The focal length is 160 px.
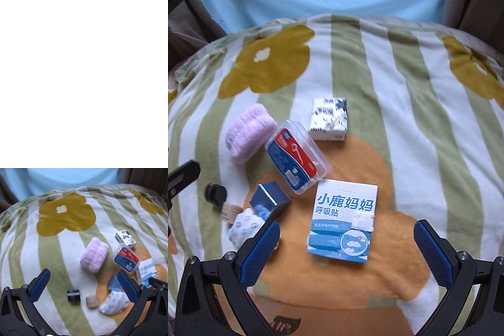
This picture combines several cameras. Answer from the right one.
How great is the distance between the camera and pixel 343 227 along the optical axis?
0.531ft

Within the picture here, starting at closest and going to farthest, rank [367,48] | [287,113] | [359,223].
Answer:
[359,223]
[287,113]
[367,48]

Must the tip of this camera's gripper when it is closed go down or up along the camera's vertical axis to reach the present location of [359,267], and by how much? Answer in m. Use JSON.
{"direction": "down", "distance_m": 0.078}

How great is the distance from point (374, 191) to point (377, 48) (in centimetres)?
30.7

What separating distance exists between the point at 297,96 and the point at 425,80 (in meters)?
0.249

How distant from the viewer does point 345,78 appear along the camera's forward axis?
0.253 metres

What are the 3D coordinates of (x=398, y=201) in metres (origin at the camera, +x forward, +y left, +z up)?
(0.186, -0.078, -0.042)

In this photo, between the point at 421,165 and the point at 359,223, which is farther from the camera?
the point at 421,165

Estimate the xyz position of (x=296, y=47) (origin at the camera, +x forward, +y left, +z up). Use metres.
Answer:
(0.291, 0.100, 0.287)

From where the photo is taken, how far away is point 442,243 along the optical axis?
0.070m

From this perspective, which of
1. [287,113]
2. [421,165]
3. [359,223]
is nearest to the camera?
[359,223]

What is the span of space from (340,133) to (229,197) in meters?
0.207

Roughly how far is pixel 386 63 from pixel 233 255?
0.353 meters

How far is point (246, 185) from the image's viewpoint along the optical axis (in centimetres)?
22.4

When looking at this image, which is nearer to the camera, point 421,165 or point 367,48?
point 421,165

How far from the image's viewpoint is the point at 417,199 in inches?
7.14

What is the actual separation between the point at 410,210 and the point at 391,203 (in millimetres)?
26

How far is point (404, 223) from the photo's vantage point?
0.580 ft

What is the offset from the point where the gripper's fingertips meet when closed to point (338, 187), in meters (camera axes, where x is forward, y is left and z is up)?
(0.052, 0.007, 0.021)

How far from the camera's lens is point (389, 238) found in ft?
0.569

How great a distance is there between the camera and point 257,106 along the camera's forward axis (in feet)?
0.668

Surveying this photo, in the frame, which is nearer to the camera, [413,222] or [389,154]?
[413,222]

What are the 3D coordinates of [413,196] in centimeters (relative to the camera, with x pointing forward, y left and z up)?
(18.3, -9.9, -3.6)

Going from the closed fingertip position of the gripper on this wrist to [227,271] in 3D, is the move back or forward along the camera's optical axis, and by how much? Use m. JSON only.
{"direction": "back", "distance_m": 0.075}

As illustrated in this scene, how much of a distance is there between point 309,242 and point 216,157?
231mm

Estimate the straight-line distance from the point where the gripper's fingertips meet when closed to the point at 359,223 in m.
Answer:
0.041

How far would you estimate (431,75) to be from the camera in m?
0.250
